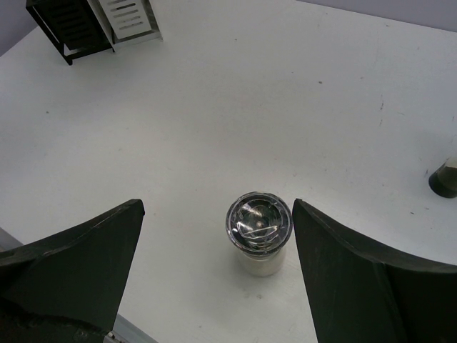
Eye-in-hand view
TCP approach offset of the cream shaker at column 259, row 230	4.4cm
the cream shaker at column 259, row 230 left or right of hand	Right
